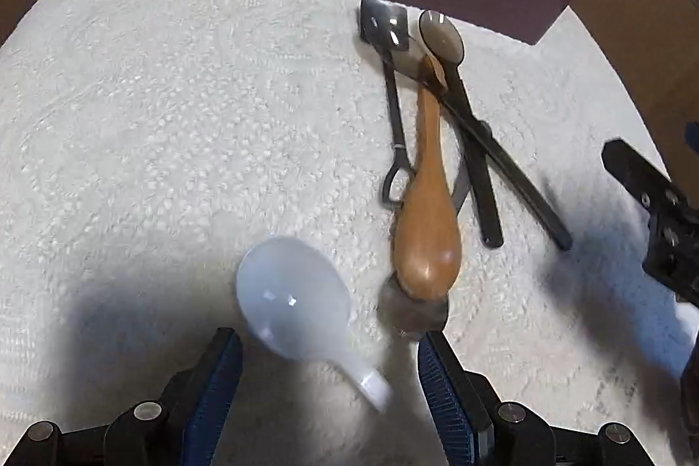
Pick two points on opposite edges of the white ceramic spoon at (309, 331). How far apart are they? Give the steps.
Real size: about 3.1 cm
Opposite edges: (271, 351), (351, 311)
Size in the image = sqrt((351 - 271)^2 + (351 - 311)^2) = 89 px
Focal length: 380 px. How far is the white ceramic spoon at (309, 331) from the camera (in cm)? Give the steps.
Distance from the camera = focal length * real size / size in the image = 380 * 3.1 / 89 = 13.2 cm
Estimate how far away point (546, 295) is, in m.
0.16
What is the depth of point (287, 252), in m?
0.13
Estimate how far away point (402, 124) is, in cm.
18.1
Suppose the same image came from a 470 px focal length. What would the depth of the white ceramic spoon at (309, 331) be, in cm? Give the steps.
Distance from the camera = focal length * real size / size in the image = 470 * 3.1 / 89 = 16.4 cm
